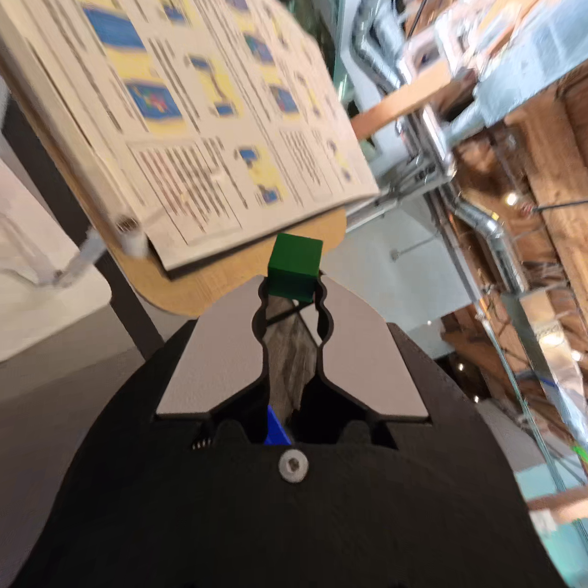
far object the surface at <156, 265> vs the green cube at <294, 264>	the surface at <156, 265>
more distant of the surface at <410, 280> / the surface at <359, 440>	the surface at <410, 280>
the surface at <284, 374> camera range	2.76 meters
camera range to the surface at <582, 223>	2.32 meters
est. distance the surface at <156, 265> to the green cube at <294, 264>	0.11 meters
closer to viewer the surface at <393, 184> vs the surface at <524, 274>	the surface at <524, 274>
